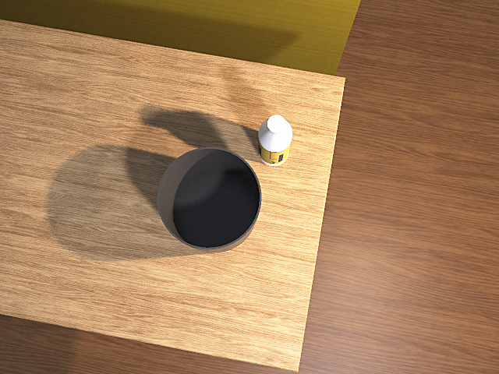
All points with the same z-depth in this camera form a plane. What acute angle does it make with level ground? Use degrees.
12°
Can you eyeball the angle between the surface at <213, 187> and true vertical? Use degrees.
90°
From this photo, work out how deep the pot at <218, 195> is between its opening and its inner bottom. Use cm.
12.4 centimeters
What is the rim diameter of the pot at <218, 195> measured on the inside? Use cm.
16.8 centimeters
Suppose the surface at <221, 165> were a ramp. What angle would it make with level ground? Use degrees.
86°
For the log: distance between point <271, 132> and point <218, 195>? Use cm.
19.5 centimeters
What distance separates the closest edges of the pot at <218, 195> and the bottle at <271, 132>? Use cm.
4.5 centimeters
